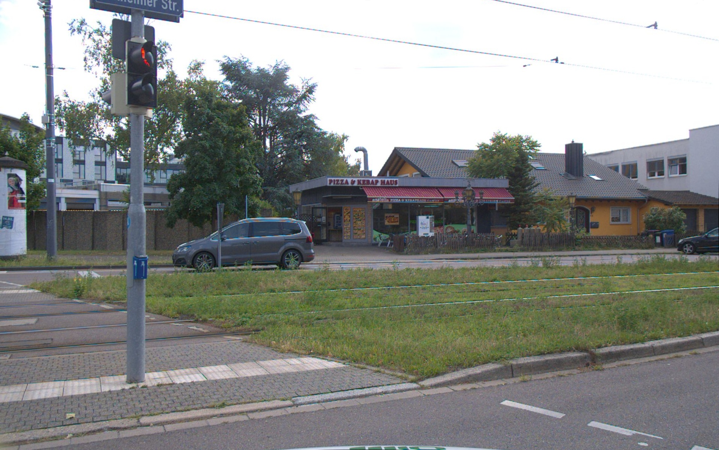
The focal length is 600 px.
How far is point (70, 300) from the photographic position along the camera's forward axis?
475 inches

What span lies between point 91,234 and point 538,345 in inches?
1401

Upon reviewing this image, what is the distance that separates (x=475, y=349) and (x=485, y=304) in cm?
469

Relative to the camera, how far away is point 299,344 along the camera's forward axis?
23.1 feet

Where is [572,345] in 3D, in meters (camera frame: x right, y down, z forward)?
(2.21, 1.27, 6.45)

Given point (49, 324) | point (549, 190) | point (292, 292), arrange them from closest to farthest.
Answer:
point (49, 324), point (292, 292), point (549, 190)

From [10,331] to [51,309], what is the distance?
204 centimetres

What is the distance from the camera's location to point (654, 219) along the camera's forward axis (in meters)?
40.5

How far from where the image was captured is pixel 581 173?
4885 centimetres

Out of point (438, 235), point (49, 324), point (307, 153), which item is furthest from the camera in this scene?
point (307, 153)

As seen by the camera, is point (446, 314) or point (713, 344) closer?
point (713, 344)

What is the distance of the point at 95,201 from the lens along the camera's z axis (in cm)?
5555

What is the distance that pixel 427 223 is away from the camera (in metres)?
32.3

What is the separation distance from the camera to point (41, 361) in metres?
6.48

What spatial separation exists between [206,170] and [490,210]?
60.8 ft

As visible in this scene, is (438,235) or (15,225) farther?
(438,235)

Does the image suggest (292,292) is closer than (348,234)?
Yes

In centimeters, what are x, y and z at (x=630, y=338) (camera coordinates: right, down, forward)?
(306, 129, 699)

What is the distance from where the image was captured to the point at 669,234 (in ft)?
125

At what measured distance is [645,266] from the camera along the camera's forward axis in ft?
61.7

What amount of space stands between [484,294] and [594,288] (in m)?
3.02

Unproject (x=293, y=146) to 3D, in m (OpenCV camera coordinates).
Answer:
(-7.03, -6.89, 58.64)

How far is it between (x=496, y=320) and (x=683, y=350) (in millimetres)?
2464
